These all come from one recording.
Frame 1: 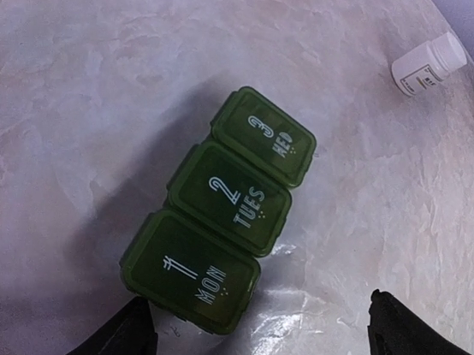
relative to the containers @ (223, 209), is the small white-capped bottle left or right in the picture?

right

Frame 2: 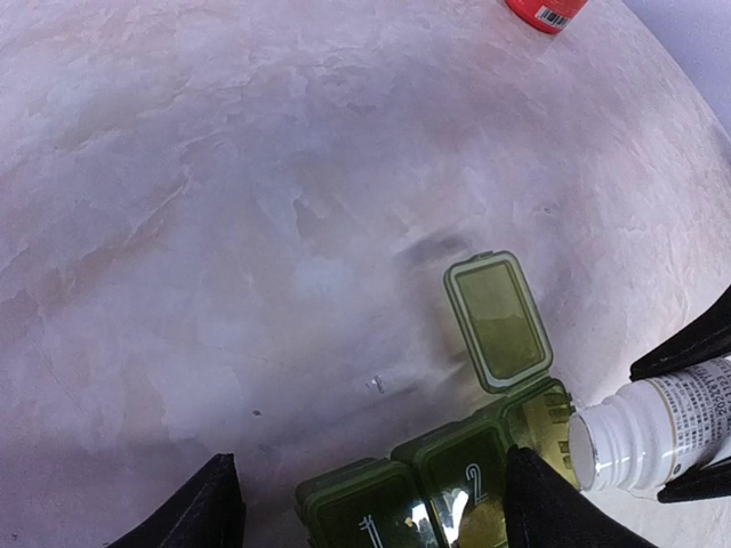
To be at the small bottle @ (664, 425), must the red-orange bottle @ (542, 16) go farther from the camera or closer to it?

closer

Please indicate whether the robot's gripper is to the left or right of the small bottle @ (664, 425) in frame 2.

left

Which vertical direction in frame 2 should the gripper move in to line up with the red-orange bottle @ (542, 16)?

up

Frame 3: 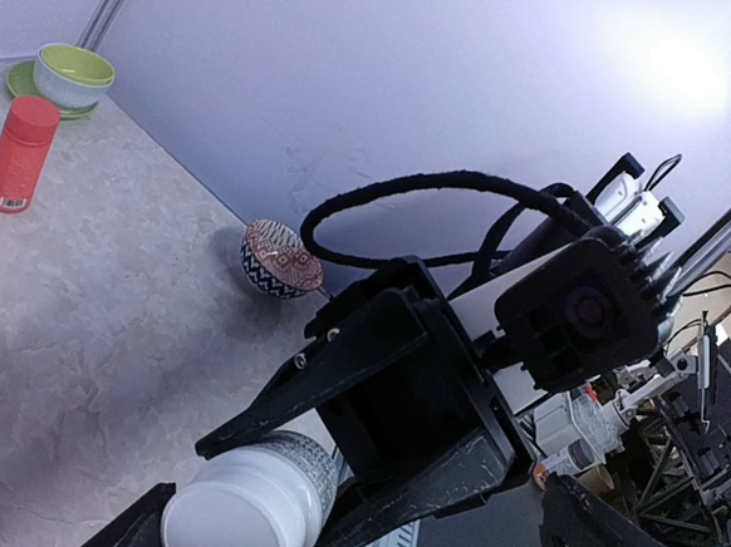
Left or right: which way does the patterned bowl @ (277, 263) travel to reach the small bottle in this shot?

left

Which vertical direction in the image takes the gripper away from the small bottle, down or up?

down

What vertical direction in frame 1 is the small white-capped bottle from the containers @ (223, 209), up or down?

up

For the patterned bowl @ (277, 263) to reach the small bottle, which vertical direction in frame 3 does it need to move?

up

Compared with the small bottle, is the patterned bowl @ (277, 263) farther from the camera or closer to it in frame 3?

farther

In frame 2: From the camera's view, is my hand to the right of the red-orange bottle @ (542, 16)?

No

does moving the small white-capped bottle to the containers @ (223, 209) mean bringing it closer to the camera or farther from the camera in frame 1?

closer

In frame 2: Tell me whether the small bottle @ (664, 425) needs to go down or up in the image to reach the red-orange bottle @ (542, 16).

up

